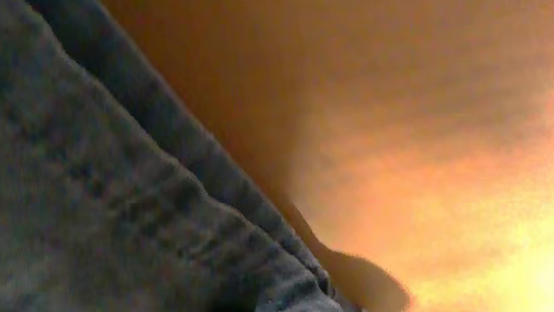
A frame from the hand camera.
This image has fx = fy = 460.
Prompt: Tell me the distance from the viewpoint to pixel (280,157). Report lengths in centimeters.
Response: Around 7.8 cm

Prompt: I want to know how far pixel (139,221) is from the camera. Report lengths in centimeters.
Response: Around 7.6 cm

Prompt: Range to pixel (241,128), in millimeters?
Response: Around 73 mm

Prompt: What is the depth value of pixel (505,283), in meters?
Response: Around 0.108 m

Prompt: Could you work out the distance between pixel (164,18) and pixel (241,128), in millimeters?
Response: Around 20 mm

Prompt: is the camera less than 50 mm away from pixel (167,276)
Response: No

